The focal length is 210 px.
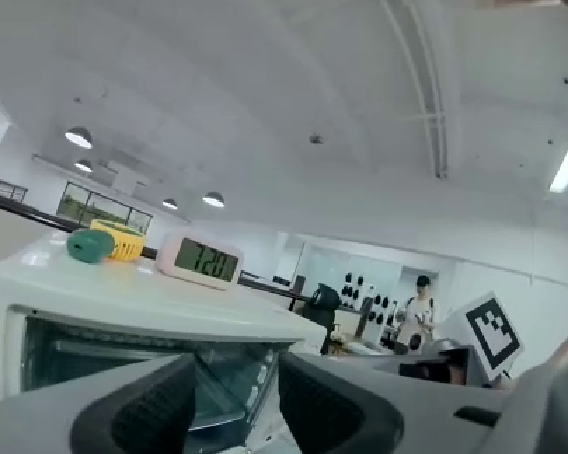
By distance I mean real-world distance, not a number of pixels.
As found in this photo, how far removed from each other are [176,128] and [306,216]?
3331mm

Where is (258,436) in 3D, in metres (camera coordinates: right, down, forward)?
(-0.022, 0.341, 0.250)

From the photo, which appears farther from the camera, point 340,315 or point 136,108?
point 136,108

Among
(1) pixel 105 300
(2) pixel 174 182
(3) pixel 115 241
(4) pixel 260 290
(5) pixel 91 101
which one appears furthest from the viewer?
(2) pixel 174 182

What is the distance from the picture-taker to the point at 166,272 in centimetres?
25.3

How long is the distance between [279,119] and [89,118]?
4.156 m

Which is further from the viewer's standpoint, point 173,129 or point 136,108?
point 173,129

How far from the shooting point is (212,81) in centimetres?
288.1

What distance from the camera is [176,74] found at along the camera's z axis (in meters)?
2.733

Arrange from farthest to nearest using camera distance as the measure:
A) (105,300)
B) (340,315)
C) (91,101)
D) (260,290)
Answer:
(91,101) > (340,315) > (260,290) > (105,300)

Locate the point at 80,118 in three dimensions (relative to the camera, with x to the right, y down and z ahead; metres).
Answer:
(-4.255, -2.604, 3.079)

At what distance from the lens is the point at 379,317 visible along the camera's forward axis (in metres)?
4.527

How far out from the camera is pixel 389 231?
11.417ft

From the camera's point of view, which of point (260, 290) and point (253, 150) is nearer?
point (260, 290)

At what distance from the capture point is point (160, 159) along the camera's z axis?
5.060m

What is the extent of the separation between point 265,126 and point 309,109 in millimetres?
901

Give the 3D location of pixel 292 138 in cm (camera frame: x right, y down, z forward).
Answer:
(19.2, -164.1, 385.4)

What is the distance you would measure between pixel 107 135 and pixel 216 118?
3066 mm

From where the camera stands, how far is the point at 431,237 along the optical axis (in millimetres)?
3107

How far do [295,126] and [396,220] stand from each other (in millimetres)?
2291

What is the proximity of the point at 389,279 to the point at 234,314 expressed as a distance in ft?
17.516

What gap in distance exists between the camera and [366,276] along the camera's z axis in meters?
5.039

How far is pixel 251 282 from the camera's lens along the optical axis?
44.85 inches
